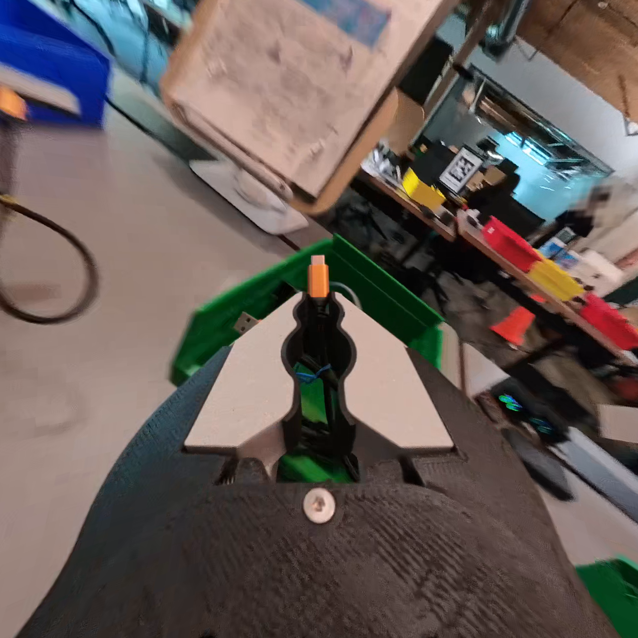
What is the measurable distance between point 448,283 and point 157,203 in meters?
3.403

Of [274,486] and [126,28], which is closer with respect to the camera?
[274,486]

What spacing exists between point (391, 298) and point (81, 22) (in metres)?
4.765

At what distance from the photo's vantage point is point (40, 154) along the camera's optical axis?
0.355 metres

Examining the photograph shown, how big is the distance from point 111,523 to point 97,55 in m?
0.659

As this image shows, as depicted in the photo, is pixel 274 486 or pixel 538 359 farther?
pixel 538 359

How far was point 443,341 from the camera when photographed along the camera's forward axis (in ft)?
1.938

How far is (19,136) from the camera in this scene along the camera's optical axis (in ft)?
1.173

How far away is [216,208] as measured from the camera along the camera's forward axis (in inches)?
18.96

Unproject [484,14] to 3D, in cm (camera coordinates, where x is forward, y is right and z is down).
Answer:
(431.8, 267.2, -491.8)

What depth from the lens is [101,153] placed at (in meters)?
0.422

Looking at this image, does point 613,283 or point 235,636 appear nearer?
point 235,636

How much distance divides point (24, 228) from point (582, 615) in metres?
0.440

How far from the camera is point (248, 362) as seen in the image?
87 millimetres

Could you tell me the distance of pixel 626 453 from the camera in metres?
2.553

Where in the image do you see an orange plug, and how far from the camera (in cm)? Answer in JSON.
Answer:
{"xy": [317, 281], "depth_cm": 14.1}

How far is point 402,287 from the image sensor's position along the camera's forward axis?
1.327 ft

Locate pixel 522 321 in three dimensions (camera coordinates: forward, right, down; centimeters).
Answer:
(282.6, 214.5, 2.6)
